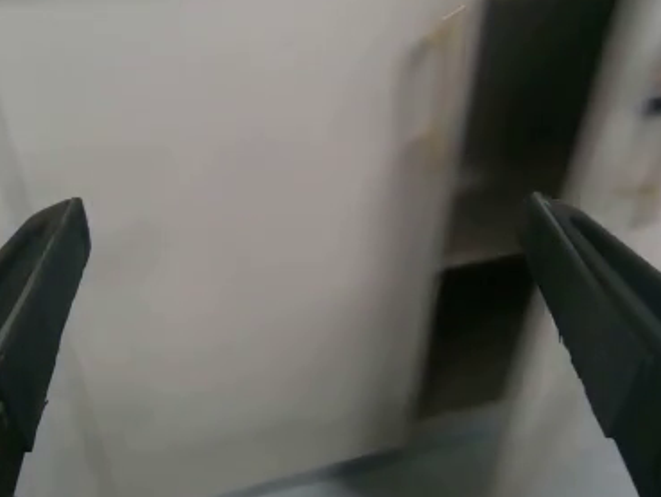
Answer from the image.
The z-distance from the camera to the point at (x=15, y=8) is 35 centimetres.
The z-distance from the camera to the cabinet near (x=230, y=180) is 49 centimetres.
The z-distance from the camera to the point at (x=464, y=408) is 85 centimetres.
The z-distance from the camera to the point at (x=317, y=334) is 65 centimetres.
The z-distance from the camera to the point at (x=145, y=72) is 41 centimetres.
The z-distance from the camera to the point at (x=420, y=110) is 53 centimetres.
